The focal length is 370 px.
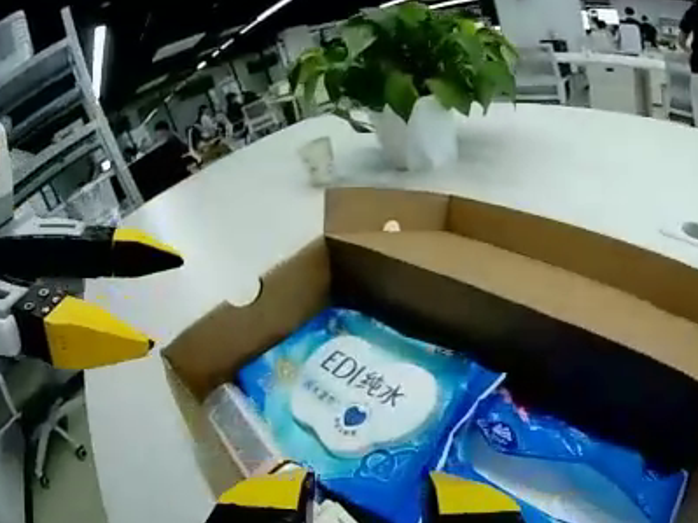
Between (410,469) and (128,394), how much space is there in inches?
13.03

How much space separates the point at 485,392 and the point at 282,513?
127 mm

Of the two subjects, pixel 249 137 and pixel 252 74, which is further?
pixel 252 74

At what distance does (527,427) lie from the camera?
15.0 centimetres

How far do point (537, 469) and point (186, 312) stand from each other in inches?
17.05

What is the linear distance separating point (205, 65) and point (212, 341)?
6609 mm

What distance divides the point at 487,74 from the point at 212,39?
6.40 metres

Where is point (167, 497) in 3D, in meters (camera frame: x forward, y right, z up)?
(0.216, -0.143, -0.175)

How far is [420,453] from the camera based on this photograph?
16.6 centimetres

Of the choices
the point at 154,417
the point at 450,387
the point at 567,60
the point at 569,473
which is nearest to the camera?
the point at 569,473

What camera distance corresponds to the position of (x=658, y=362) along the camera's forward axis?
10.7cm

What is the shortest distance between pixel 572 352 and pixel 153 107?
675.9 cm

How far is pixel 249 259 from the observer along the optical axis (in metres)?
0.51

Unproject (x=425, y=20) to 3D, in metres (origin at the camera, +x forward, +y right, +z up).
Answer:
(0.465, 0.109, 0.369)

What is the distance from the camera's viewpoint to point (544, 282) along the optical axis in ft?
0.77

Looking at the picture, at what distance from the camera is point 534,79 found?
100.86 inches

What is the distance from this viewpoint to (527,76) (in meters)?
2.59

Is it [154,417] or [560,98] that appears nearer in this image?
[154,417]

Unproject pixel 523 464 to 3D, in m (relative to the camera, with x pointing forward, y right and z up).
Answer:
(0.132, 0.077, -0.088)

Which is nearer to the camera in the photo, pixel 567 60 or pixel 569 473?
pixel 569 473

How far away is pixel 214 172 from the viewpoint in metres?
1.29

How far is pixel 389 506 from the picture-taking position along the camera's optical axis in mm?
145

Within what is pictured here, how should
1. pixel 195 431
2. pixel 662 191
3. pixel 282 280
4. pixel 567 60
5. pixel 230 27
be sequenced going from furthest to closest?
pixel 230 27
pixel 567 60
pixel 662 191
pixel 282 280
pixel 195 431
